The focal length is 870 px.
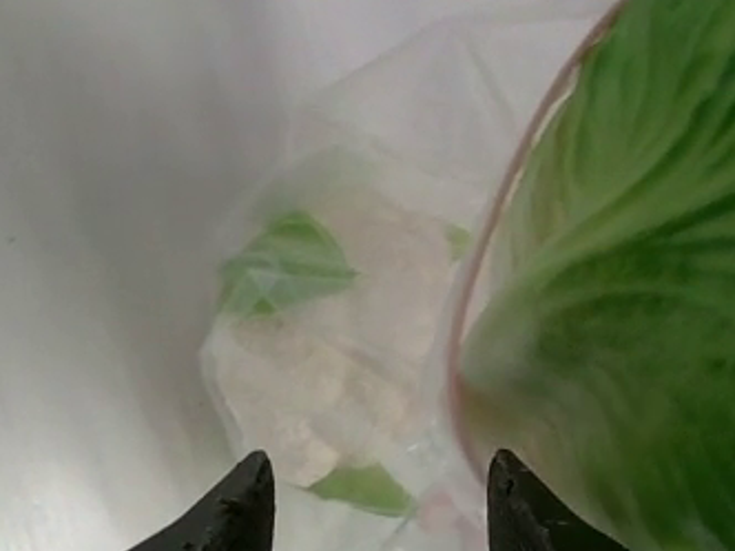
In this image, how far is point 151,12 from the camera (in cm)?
35.1

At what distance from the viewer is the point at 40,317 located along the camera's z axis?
29.7 centimetres

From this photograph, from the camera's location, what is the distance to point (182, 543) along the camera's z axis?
100mm

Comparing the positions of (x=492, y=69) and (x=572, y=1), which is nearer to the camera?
(x=492, y=69)

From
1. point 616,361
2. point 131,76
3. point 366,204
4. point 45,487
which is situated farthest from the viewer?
point 366,204

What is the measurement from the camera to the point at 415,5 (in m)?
0.477

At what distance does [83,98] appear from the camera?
0.323 m

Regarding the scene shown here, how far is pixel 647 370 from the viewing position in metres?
0.154

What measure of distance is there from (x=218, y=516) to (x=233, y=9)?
31.1 cm

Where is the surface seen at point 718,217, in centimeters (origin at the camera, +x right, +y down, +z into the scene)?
(5.7, -0.9, 14.1)

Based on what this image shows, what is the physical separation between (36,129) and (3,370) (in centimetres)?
8.5

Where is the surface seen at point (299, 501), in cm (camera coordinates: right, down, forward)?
(-3.0, 9.6, 36.9)

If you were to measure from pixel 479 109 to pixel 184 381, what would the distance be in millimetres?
232

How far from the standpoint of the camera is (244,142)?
1.231 ft

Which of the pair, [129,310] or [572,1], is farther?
[572,1]

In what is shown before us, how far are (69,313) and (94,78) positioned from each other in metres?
0.088

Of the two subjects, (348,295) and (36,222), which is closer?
(36,222)

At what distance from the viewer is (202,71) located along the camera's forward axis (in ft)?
1.197

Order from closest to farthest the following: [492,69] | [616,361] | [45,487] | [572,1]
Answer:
[616,361]
[45,487]
[492,69]
[572,1]

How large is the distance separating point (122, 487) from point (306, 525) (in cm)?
9.1

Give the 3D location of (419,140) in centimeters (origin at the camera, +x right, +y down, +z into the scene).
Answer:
(2.6, -6.8, 44.3)

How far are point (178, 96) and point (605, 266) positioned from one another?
234 millimetres

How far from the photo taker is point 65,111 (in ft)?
1.039
